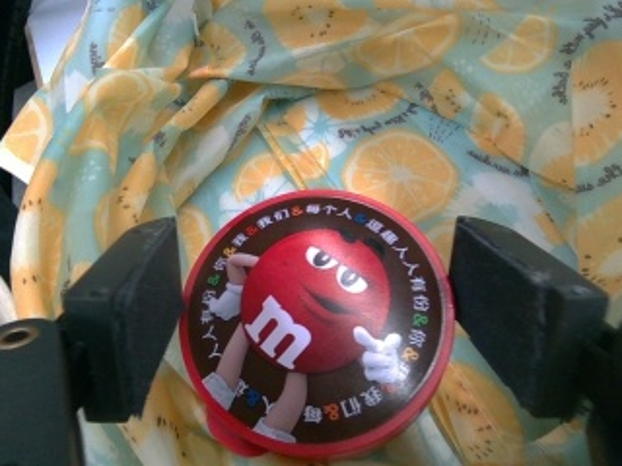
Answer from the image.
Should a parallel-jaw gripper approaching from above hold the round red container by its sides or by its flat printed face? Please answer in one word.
Sides
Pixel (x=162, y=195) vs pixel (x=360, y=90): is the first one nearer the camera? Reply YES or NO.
YES
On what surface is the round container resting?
A wrinkled, citrus-patterned cloth
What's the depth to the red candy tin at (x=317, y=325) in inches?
By my estimate, the red candy tin at (x=317, y=325) is 3.6 inches from the camera.
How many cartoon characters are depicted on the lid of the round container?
There is one cartoon character on the lid.
